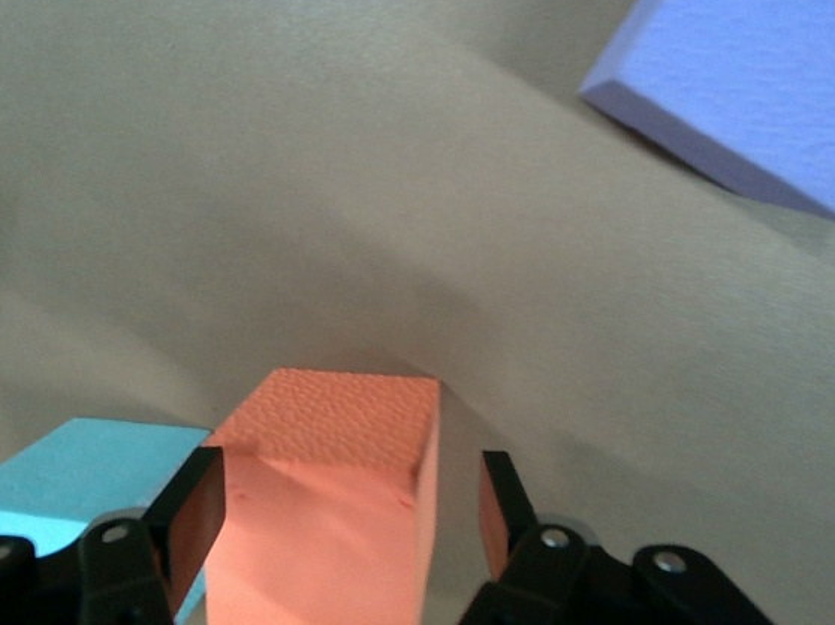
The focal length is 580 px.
[request] My fingers vs the light blue cube at <95, 467>: how far apart, left to right? (in m) Roughly is fine.
[reply] 0.09m left
[request] If the gripper moves 0.082m in the direction it points, is it still short of the light blue cube at <95, 467>, or not?
[reply] no
